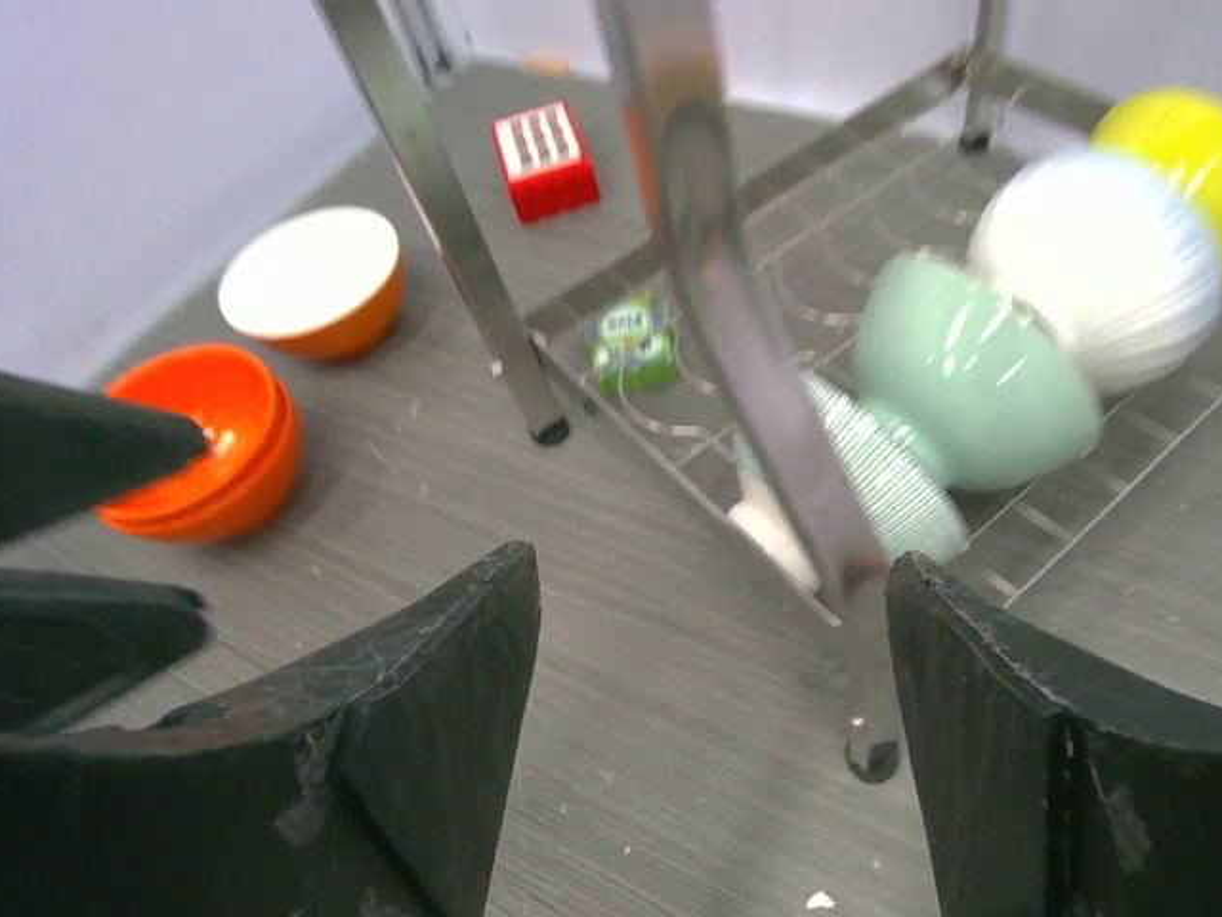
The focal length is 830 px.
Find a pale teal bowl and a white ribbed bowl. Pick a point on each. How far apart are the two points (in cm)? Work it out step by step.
Pale teal bowl: pixel (982, 396), depth ≈ 31.5 cm
White ribbed bowl: pixel (1093, 247), depth ≈ 33.4 cm
Offset across the image ≈ 8.1 cm
Depth offset = 33.4 - 31.5 = 1.9 cm
Straight-line distance = sqrt(offset across the image^2 + depth offset^2) = sqrt(8.1^2 + 1.9^2) = 8.3 cm
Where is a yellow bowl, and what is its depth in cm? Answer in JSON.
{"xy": [1179, 128], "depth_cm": 36.4}
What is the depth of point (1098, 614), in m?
0.38
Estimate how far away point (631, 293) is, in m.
0.53
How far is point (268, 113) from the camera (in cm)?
68.8
